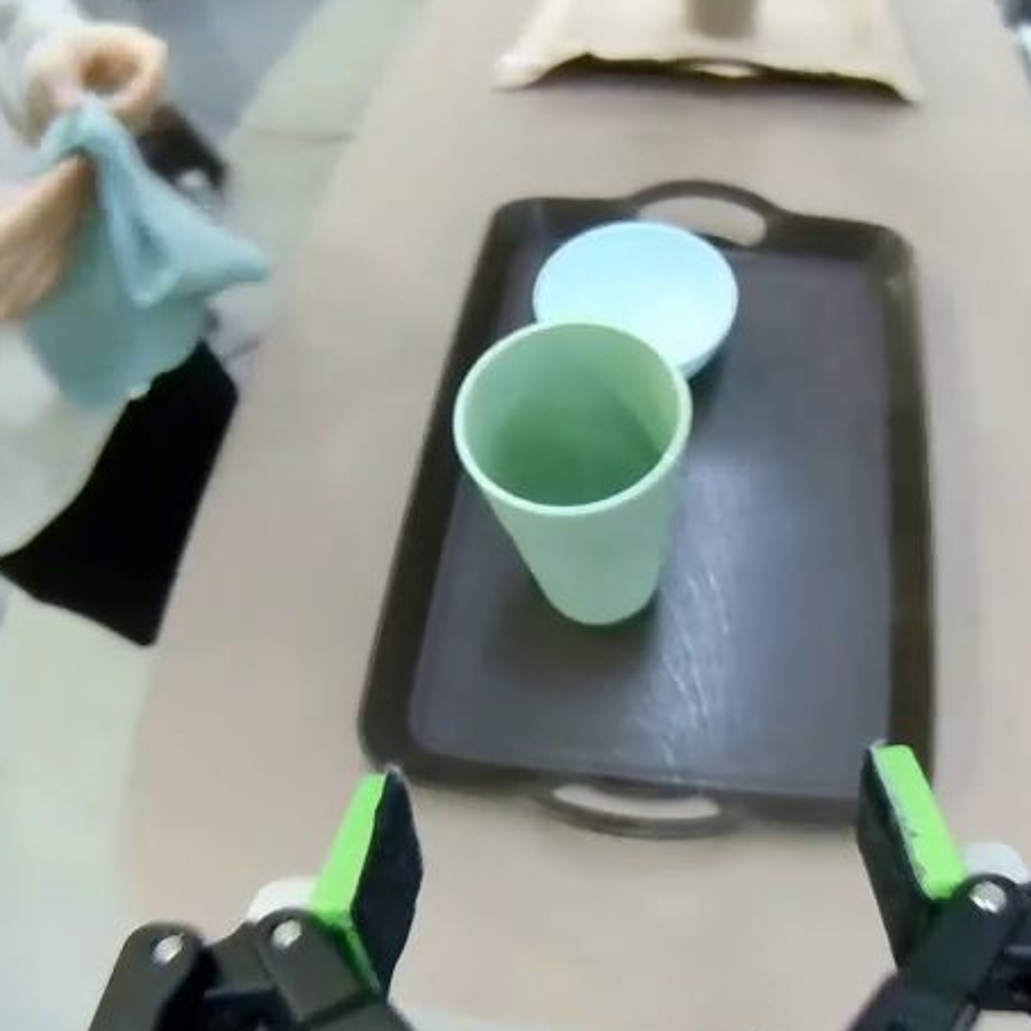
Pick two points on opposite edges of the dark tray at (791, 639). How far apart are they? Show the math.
Actual size ≈ 28.4 cm
Edge pixels: (421, 458), (930, 540)
Apparent size = √((930 − 421)² + (540 − 458)²) = 516 px
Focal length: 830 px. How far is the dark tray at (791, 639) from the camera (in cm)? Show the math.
Distance from the camera = focal length × actual size ÷ apparent size = 830 × 28.4 ÷ 516 = 45.7 cm
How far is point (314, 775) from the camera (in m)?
0.407
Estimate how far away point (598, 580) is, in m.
0.353
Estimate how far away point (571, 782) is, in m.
0.395
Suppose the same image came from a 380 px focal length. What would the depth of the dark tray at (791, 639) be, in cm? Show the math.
Distance from the camera = focal length × actual size ÷ apparent size = 380 × 28.4 ÷ 516 = 20.9 cm
